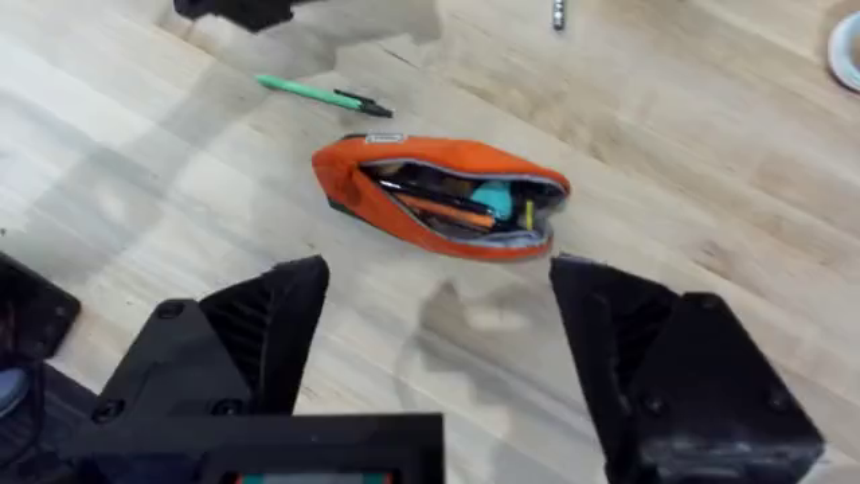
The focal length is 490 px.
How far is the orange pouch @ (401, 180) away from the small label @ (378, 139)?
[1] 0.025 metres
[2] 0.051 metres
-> 2
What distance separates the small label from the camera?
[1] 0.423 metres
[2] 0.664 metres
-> 1
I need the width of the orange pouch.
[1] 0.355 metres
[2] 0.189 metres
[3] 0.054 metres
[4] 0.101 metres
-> 4
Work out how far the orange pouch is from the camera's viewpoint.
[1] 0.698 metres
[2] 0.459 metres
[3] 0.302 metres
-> 2
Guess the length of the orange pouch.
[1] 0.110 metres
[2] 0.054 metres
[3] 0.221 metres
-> 3
